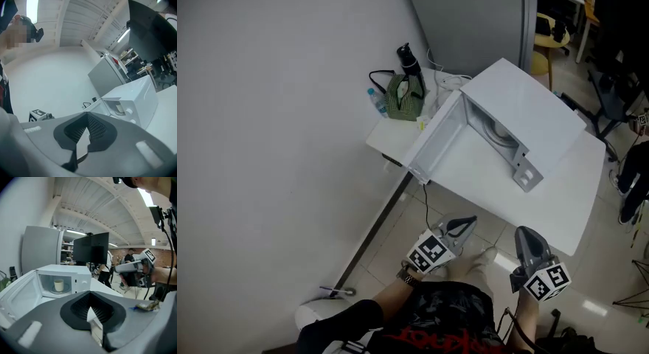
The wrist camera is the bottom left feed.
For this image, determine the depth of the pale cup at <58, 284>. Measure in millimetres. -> Approx. 412 millimetres.
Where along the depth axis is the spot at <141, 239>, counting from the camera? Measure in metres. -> Approx. 2.375 metres.
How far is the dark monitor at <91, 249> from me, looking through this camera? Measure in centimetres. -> Approx. 128.6 centimetres.
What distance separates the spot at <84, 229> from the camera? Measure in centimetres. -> Approx. 305.5 centimetres.
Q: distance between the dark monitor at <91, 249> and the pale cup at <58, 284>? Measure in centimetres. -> Approx. 110.2 centimetres.
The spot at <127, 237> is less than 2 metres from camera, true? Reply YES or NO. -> NO.
